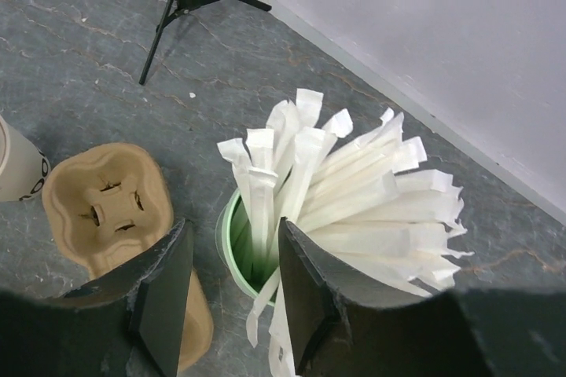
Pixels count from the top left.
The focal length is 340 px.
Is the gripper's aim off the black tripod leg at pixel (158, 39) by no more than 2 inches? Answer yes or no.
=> no
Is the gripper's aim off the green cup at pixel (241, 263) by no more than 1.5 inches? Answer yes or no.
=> no
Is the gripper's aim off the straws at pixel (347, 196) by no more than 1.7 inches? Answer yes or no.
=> no
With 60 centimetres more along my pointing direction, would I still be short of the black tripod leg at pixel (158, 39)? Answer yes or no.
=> no
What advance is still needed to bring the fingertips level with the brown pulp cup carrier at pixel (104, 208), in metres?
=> Looks like 0.121 metres.
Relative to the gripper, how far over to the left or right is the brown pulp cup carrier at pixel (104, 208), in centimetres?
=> 13.6 centimetres to the left, roughly.
